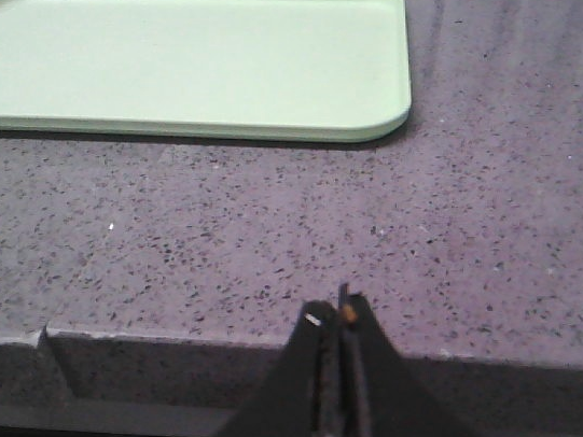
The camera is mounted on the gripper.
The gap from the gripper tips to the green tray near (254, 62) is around 28.3 centimetres.
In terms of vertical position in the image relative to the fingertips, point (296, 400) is further down.
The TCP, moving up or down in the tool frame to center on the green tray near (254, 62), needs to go 2.8 centimetres up.
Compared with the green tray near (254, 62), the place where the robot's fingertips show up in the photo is lower.
